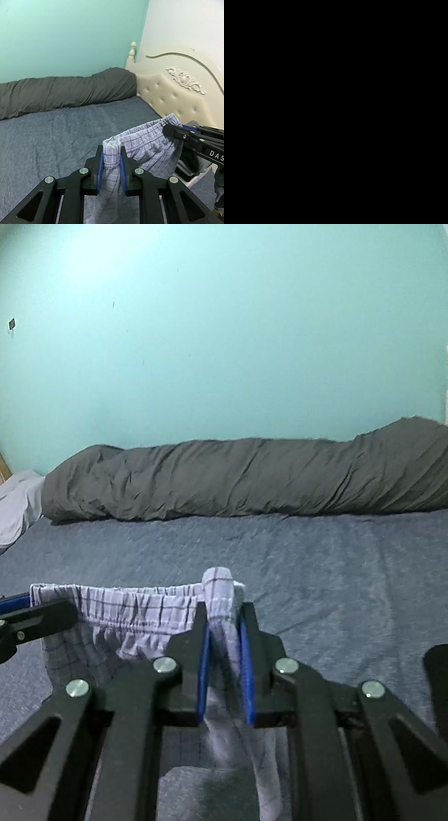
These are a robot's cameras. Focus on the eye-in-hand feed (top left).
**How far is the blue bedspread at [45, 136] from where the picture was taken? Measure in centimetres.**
60 centimeters.

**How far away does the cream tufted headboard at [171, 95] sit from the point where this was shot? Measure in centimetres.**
82 centimeters.

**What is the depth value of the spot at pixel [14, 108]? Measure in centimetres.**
62 centimeters.

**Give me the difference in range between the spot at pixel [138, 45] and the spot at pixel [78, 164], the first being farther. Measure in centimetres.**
66 centimeters.

